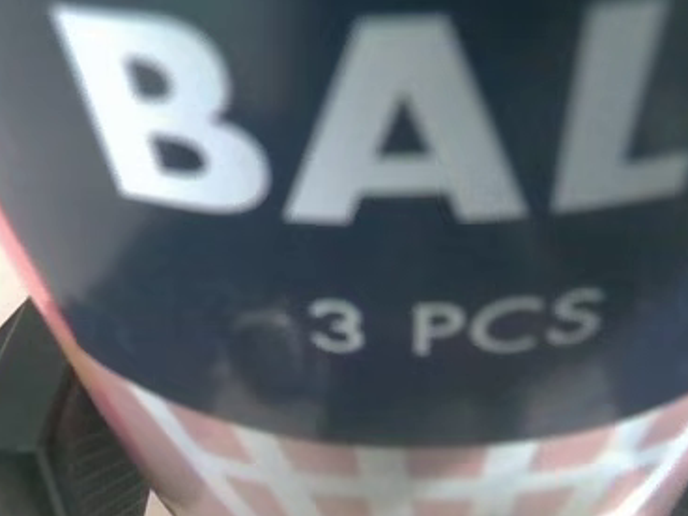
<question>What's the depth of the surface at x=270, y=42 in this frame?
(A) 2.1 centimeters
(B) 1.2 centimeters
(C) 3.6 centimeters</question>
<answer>(C) 3.6 centimeters</answer>
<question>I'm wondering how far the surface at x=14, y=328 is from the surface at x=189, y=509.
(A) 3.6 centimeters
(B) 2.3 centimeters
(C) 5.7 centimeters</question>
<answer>(B) 2.3 centimeters</answer>
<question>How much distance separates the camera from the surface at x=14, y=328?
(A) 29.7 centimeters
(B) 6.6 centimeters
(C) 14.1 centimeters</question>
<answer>(B) 6.6 centimeters</answer>
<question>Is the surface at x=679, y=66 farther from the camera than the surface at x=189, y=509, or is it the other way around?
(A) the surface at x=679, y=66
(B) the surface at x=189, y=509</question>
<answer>(B) the surface at x=189, y=509</answer>
